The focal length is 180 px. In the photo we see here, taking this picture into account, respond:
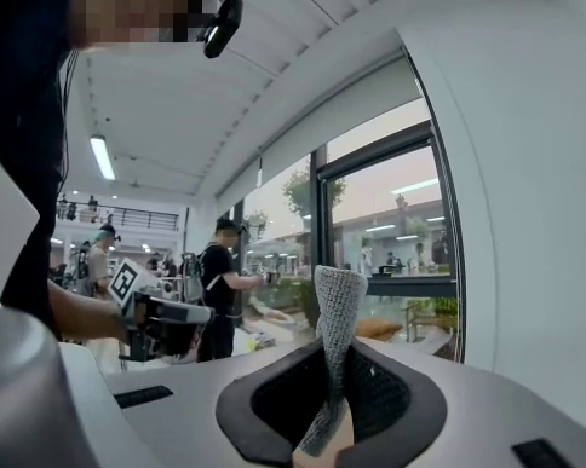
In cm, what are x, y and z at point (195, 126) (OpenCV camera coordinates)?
(-128.9, -136.2, 215.3)

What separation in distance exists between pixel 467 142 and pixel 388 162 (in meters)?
0.56

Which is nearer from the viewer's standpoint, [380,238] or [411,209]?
[411,209]

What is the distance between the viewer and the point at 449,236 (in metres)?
0.64

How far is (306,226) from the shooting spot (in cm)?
149.1

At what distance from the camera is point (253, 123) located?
6.300 feet

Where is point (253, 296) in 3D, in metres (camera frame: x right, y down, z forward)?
(-0.513, 0.780, 2.261)

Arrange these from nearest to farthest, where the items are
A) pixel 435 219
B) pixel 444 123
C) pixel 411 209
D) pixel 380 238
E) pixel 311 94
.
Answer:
pixel 444 123 < pixel 435 219 < pixel 411 209 < pixel 380 238 < pixel 311 94

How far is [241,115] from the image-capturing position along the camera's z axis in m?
2.06

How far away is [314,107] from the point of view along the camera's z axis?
57.18 inches

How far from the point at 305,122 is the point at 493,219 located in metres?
1.62

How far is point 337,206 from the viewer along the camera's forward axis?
1255mm

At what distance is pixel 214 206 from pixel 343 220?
287.9cm

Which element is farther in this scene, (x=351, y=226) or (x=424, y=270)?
(x=351, y=226)

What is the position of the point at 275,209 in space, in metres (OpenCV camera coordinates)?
(-0.182, -0.247, 1.902)

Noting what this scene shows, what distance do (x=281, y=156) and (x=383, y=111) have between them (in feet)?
3.54

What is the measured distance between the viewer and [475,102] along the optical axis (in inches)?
14.53

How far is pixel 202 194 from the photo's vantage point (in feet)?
12.20

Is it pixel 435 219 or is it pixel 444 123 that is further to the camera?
pixel 435 219

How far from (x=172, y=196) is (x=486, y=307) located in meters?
4.63

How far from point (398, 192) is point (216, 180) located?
301.0 centimetres

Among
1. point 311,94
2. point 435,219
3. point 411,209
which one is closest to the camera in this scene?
point 435,219

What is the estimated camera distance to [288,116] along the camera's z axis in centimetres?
167.8
